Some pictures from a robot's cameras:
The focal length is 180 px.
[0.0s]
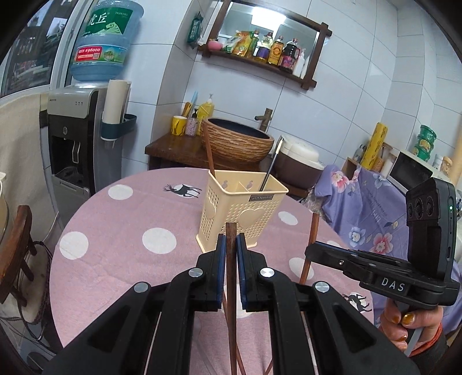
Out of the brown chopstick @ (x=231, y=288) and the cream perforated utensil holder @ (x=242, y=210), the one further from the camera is the cream perforated utensil holder.
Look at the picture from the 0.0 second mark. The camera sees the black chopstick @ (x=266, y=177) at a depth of 36 centimetres.
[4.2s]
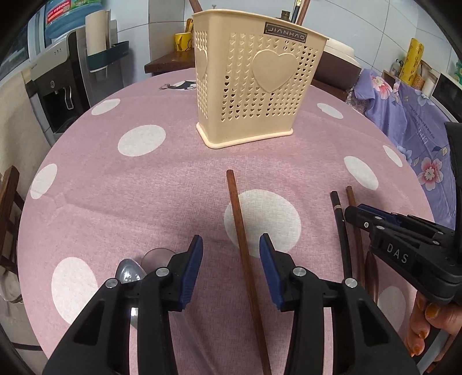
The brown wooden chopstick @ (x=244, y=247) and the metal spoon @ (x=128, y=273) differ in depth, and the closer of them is the metal spoon.
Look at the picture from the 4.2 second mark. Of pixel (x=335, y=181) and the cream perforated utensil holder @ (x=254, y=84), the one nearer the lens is the cream perforated utensil holder @ (x=254, y=84).
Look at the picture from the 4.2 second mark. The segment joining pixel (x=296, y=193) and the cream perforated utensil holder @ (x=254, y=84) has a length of 12 centimetres.
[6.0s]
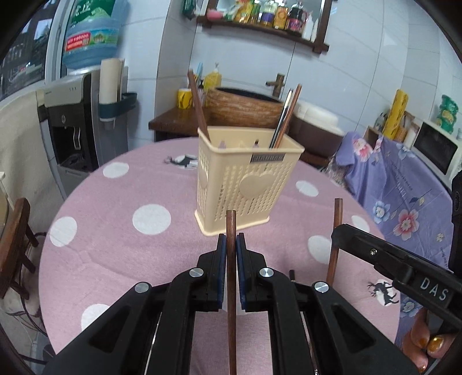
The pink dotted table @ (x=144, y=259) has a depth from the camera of 22 centimetres.
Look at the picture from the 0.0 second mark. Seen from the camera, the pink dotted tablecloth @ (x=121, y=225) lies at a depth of 31 centimetres.
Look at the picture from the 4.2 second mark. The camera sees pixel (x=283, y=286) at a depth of 7 centimetres.
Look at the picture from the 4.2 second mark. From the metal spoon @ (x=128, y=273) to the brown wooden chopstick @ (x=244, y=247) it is 9 centimetres.
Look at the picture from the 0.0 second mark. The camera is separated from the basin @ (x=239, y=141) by 72 centimetres.
